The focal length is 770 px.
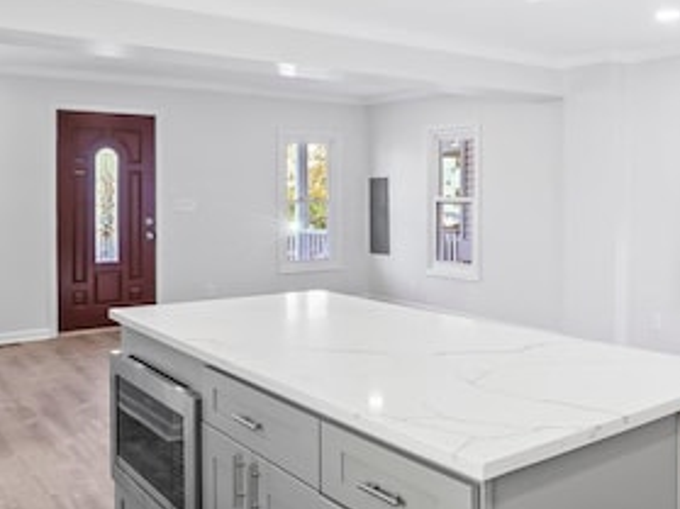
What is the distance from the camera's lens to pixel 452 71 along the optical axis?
544 centimetres

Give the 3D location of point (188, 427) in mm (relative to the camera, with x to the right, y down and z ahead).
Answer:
(-424, 484, 2297)

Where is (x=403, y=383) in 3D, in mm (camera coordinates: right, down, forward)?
(151, 293, 1818)

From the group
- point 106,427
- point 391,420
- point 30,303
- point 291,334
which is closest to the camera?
point 391,420

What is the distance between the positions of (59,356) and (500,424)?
5.39 metres

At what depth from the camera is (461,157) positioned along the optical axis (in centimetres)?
765

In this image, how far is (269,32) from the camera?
447cm

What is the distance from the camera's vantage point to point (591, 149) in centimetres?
611

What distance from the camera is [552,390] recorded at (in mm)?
1747

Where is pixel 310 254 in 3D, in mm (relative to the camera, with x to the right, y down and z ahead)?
(-301, -23, 8509)

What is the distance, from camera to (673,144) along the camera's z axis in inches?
220

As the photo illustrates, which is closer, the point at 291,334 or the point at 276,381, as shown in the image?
the point at 276,381

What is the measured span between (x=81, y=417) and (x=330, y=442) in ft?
11.0

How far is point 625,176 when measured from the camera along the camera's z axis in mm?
5934

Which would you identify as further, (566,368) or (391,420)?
(566,368)

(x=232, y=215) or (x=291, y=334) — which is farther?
(x=232, y=215)

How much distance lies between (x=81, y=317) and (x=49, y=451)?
3.12 m

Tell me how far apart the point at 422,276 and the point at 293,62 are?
3.93 m

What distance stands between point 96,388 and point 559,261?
3.87 metres

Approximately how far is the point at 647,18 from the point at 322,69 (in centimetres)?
205

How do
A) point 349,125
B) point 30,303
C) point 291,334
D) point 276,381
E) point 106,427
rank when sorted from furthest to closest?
point 349,125, point 30,303, point 106,427, point 291,334, point 276,381

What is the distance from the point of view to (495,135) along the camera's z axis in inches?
281

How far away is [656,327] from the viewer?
5.87 metres
